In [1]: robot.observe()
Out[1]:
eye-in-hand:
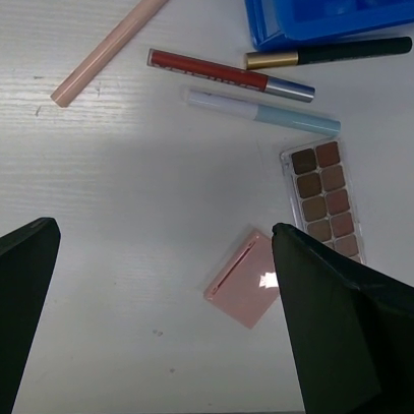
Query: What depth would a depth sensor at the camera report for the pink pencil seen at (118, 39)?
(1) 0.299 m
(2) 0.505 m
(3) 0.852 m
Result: 1
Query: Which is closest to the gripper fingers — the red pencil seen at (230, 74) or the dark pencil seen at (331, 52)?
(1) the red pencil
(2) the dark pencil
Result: 1
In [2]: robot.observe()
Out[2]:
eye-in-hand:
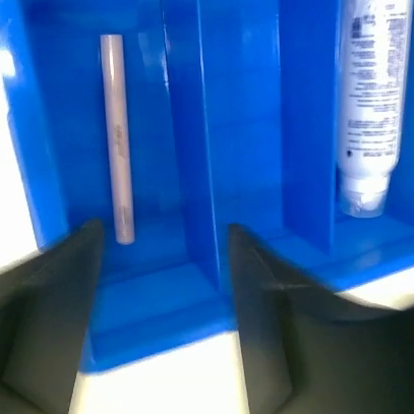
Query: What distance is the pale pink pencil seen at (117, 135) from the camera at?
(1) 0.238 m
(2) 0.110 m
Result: 1
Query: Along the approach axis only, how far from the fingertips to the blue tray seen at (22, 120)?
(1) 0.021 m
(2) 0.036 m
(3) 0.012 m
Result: 2
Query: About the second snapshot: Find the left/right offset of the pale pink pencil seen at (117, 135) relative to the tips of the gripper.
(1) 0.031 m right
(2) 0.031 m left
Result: 2
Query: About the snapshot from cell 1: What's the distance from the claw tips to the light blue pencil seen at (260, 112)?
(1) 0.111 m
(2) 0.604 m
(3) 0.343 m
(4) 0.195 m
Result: 4
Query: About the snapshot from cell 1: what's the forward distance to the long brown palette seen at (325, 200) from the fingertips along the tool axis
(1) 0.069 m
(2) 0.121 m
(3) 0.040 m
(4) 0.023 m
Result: 2
